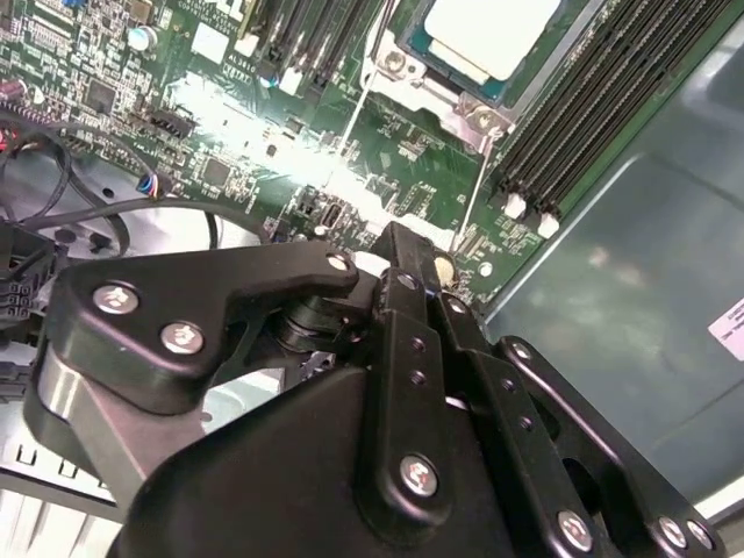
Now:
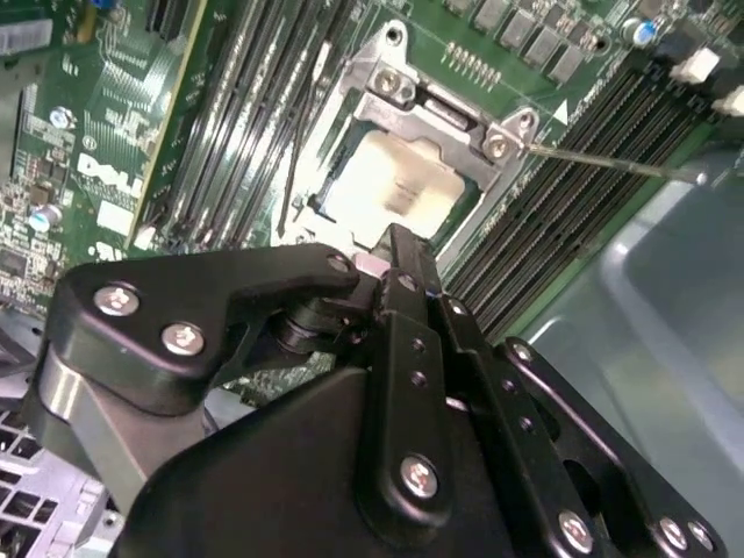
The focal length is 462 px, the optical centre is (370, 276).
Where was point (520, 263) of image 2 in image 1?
[603, 96]
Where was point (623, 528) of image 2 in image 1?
on the gripper
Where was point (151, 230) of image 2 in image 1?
[255, 38]
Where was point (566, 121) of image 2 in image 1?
out of view
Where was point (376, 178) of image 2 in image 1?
out of view
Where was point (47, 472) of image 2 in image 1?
hidden
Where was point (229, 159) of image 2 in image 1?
out of view
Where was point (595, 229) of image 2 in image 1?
[680, 54]
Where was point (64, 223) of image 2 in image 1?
[158, 49]
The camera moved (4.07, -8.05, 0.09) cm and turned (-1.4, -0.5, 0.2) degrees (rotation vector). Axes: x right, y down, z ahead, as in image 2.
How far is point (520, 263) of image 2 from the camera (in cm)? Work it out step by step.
Same point in image 1: (603, 96)
Lens distortion: small
Without the rotation = (603, 96) rotated by (1.4, 0.5, -0.2) degrees = (610, 81)
Parallax in y = 81 - 263 = -182 px
Pixels from centre = 81 - 276 = -195 px
Depth = (focal length * move down - pixels from centre * move ahead) / parallax = (462 * (-8.05) - (-195) * 0.09) / (-182) = (-3719.1 - (-17.55)) / (-182) = -3701.55 / (-182) = 20.3 cm
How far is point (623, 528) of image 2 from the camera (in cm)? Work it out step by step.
Same point in image 1: it moves with the camera, so can't triangulate
Depth: about 8.3 cm
